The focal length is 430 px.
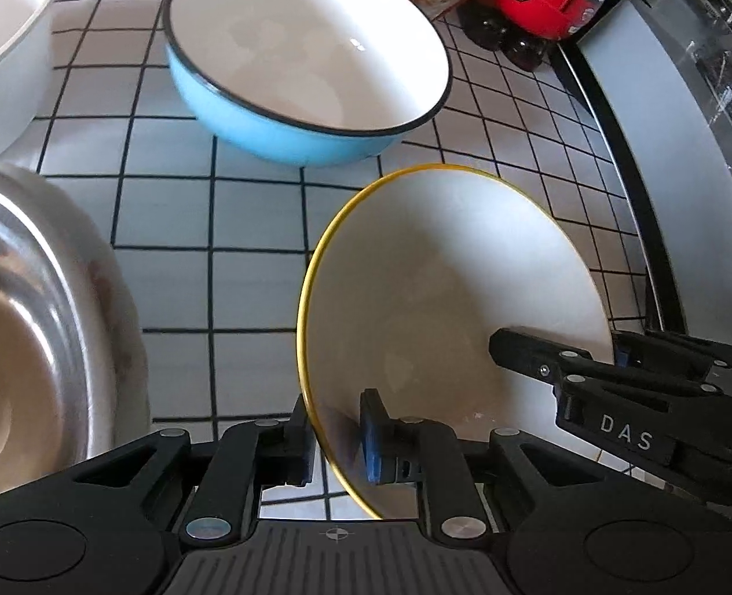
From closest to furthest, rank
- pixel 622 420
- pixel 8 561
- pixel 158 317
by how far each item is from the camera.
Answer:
1. pixel 8 561
2. pixel 622 420
3. pixel 158 317

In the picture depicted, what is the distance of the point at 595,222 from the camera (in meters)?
0.325

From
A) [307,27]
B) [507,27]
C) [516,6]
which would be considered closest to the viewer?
[307,27]

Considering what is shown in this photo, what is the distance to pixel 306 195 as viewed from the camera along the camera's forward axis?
22.5 centimetres

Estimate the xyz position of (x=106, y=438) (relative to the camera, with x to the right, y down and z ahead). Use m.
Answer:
(-0.073, 0.040, 0.103)

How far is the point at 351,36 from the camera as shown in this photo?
21.7 centimetres

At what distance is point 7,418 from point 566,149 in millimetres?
432

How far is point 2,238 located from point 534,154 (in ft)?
1.146

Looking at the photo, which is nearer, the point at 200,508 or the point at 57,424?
the point at 200,508

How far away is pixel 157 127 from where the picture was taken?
202mm

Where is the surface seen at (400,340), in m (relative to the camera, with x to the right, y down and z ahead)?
(0.015, 0.019, 0.190)

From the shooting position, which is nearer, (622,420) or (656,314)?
(622,420)

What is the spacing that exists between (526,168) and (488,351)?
0.172 meters

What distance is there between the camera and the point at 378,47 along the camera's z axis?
0.713 feet

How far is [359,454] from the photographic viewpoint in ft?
0.452

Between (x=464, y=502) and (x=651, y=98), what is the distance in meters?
0.391

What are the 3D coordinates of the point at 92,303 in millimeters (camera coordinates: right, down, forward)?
(-82, 2, 111)

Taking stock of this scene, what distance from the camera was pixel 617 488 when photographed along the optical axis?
0.066 meters

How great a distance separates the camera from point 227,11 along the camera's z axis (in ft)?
0.576

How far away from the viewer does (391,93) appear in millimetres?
220

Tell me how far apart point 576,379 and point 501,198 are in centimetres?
8.4

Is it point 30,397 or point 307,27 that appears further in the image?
point 307,27

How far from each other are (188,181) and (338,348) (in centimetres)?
11.9
